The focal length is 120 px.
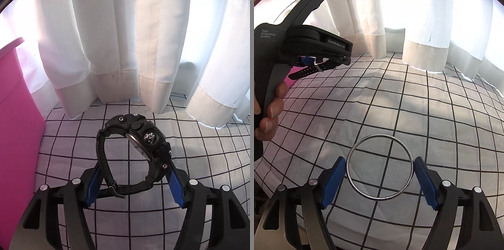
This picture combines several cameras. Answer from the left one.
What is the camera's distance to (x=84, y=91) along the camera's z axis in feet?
0.786

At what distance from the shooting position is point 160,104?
8.72 inches

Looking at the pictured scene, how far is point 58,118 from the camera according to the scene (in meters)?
0.235

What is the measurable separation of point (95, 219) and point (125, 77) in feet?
0.842

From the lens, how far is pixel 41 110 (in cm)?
23.9

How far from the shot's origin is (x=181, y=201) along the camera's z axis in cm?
5.8

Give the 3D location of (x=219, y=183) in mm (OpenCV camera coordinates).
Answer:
(160, 99, 134)

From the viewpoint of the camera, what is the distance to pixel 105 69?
214 mm

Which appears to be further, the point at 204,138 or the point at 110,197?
the point at 204,138

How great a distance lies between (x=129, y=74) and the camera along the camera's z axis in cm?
22.5

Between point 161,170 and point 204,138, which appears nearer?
point 161,170

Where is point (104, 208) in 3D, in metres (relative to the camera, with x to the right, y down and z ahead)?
(-0.031, 0.113, 0.130)

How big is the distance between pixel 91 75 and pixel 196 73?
0.759ft

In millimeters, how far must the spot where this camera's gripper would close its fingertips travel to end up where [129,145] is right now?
61

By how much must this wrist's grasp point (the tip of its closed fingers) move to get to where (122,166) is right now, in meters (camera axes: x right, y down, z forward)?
(-0.016, 0.021, 0.040)

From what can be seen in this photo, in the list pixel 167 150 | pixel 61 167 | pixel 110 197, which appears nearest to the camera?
pixel 167 150

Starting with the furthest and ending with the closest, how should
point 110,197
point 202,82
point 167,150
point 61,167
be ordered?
point 202,82, point 61,167, point 110,197, point 167,150

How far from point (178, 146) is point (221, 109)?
5.18 inches

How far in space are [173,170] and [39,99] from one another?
0.296 metres

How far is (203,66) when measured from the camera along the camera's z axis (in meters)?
0.179

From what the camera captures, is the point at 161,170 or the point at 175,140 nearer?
the point at 161,170

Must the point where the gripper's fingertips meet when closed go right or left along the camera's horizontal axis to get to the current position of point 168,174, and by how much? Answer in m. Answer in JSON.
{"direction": "right", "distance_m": 0.027}

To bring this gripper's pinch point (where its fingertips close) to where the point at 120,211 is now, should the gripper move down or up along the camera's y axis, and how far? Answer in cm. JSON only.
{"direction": "down", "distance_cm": 7.6}

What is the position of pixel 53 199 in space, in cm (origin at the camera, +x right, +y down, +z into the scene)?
(-5.3, 5.3, 6.1)

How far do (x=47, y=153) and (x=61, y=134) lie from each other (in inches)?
1.88

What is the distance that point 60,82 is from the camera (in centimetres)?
19.6
